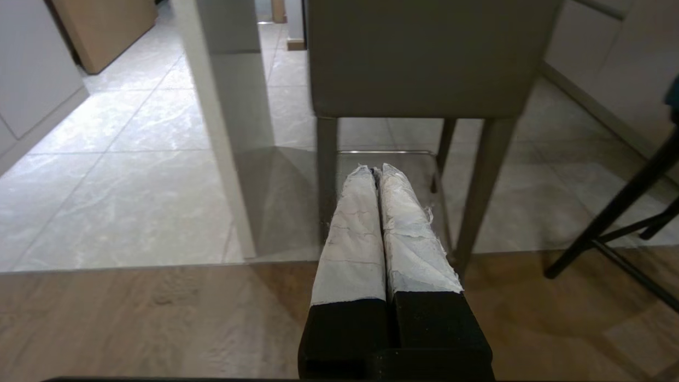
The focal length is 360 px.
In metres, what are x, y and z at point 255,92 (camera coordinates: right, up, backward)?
(-0.261, 0.306, -1.126)

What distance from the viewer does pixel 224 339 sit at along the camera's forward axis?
898 millimetres

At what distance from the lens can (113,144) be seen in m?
1.57

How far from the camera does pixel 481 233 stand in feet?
3.82

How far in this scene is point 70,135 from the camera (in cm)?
162.9

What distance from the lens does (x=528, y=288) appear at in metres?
1.01

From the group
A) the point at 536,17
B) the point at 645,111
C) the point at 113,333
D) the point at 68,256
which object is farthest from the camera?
the point at 645,111

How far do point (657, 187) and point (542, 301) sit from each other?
0.80 metres

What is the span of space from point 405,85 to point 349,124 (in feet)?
3.63

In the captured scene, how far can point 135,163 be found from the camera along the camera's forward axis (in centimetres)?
146.5

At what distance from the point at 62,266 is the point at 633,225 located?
167.0 cm

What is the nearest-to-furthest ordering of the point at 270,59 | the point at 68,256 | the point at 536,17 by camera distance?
1. the point at 536,17
2. the point at 68,256
3. the point at 270,59

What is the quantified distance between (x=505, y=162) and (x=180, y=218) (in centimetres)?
126.8

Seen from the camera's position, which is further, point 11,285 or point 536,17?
point 11,285

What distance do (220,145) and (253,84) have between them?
0.37m

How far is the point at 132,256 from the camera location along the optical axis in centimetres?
109.7

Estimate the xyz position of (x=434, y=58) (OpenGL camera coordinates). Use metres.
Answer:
(0.152, 0.210, -0.573)

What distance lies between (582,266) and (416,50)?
91.3 cm

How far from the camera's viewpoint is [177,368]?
0.84m

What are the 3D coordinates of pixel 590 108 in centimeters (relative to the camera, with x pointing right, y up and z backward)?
(122.2, 40.3, -172.2)

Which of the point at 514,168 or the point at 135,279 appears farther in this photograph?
the point at 514,168

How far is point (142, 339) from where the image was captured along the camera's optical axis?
2.961 feet
